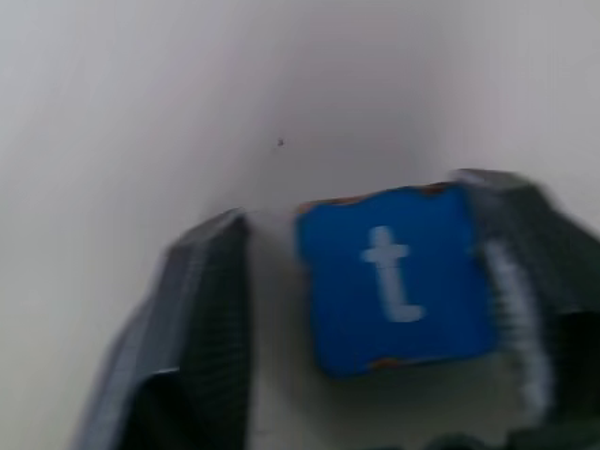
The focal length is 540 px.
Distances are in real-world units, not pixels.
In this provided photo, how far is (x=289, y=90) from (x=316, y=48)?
0.50 inches

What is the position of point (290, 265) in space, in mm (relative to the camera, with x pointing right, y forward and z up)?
(-2, 109, -8)

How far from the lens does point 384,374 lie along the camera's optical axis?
0.333 feet

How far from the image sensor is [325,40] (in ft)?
0.40

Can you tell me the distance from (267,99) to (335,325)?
5.4cm

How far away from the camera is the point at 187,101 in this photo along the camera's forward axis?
121mm

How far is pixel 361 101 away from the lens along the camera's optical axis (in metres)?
0.12

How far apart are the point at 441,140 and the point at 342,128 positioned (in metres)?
0.02

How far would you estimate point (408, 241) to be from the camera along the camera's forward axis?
9.6cm

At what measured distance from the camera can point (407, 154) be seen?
0.375 ft

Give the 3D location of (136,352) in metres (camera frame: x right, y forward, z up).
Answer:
(-0.021, 0.069, -0.016)

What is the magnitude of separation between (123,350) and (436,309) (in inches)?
2.02

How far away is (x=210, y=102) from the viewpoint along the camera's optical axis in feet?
0.40

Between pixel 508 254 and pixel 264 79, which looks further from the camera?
pixel 264 79

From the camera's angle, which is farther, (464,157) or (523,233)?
(464,157)

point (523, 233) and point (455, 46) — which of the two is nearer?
point (523, 233)

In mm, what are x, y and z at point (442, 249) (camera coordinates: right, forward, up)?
(25, 95, -4)

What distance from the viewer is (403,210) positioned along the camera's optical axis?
98 millimetres

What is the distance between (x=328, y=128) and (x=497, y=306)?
5.3 centimetres

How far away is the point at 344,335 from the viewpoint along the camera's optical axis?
0.09m

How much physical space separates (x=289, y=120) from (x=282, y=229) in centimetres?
2.5
